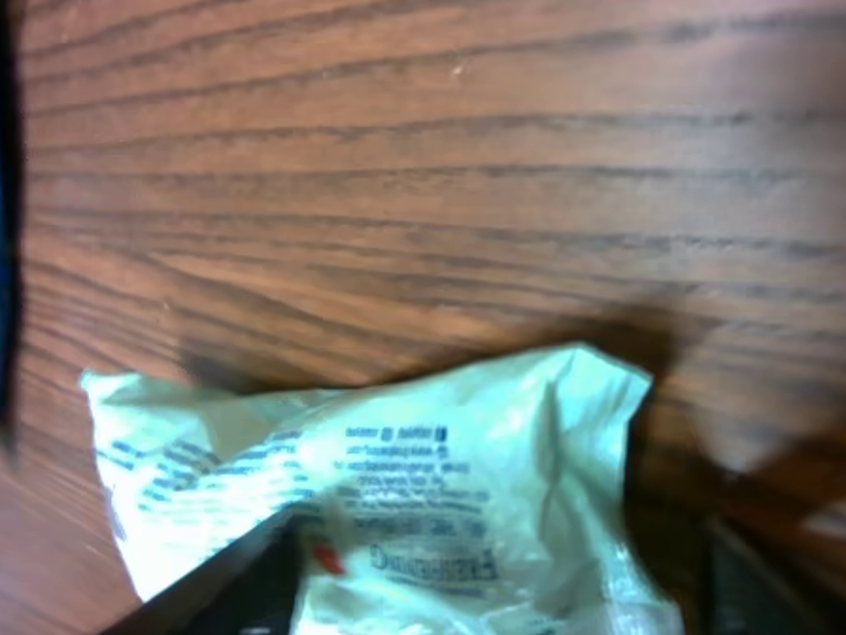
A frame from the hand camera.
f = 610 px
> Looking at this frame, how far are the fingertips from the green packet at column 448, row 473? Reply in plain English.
The straight-line distance between the gripper tips and the green packet at column 448, row 473 is 0.5 in.
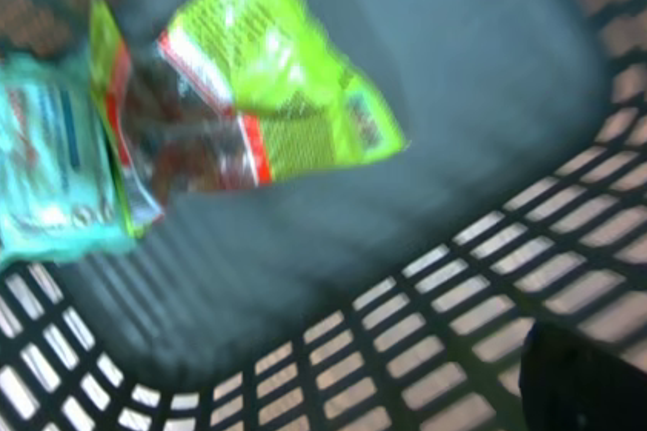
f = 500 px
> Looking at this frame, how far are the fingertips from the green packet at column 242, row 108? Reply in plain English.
The straight-line distance between the gripper tips and the green packet at column 242, row 108 is 8.0 in.
